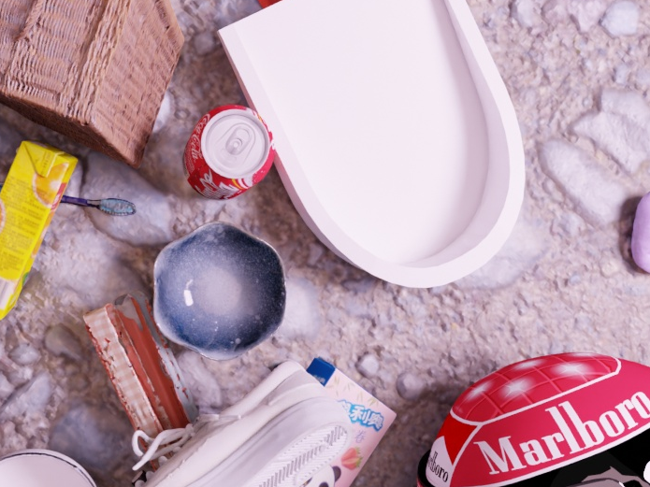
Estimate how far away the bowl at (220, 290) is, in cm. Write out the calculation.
Opposite edges: (219, 221), (219, 360)
Actual size ≈ 11.4 cm
Size in pixels = 360 − 221 = 139 px
Focal length ≈ 860 px
Distance from the camera = focal length × actual size / size in pixels = 860 × 11.4 / 139 = 70.5 cm
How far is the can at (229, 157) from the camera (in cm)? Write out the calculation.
Opposite edges: (229, 104), (229, 199)
Actual size ≈ 7.4 cm
Size in pixels = 199 − 104 = 95 px
Distance from the camera = focal length × actual size / size in pixels = 860 × 7.4 / 95 = 67.0 cm
